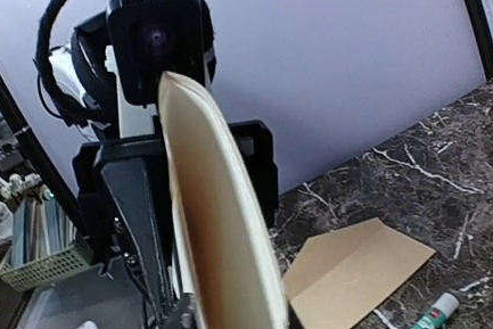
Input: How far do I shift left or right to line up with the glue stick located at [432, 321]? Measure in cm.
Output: right 21.8 centimeters
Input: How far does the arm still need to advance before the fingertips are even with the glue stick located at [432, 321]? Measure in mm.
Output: 149 millimeters
